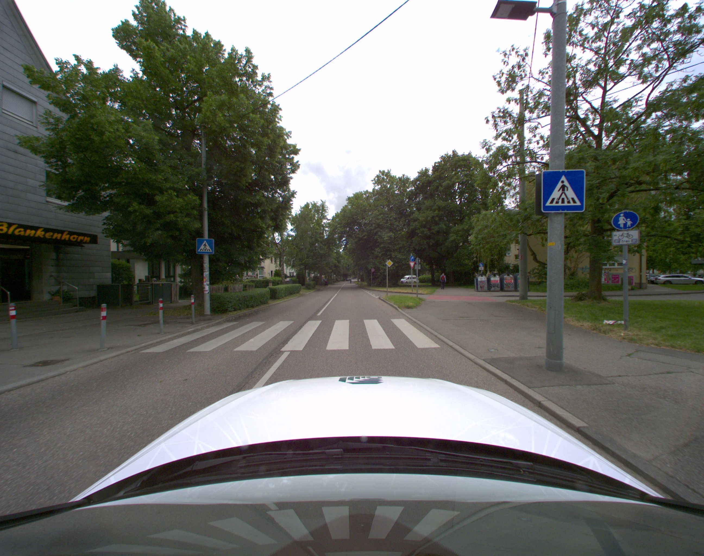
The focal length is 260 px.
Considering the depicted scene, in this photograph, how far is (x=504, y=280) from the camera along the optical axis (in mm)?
24087

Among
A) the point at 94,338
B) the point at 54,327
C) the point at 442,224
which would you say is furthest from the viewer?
the point at 442,224

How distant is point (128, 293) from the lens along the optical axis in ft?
43.7

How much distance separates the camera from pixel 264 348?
19.4ft

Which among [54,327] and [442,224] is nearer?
[54,327]

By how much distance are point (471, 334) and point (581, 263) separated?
30.1 metres

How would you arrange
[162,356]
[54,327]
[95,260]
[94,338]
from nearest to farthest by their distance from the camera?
1. [162,356]
2. [94,338]
3. [54,327]
4. [95,260]

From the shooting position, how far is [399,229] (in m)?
47.4

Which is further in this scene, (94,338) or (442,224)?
(442,224)

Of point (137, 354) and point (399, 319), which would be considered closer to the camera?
point (137, 354)

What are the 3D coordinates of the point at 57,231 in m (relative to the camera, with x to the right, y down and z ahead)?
(-11.29, -1.69, 9.94)

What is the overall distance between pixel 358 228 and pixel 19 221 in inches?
1370

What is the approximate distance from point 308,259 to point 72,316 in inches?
1120

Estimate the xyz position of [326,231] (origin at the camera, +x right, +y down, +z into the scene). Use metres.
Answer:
(-5.69, -8.30, 49.08)

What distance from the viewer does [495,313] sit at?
10069 millimetres

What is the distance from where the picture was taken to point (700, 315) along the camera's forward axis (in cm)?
792

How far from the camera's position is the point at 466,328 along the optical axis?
7.41 metres

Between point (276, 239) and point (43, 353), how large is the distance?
23.6 metres

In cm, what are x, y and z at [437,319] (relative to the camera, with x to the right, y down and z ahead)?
(280, 147, 916)

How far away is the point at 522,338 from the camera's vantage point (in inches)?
242

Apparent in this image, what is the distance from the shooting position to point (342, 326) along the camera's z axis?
838 cm

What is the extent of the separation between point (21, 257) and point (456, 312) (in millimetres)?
21148

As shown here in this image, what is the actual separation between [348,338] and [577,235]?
11001mm
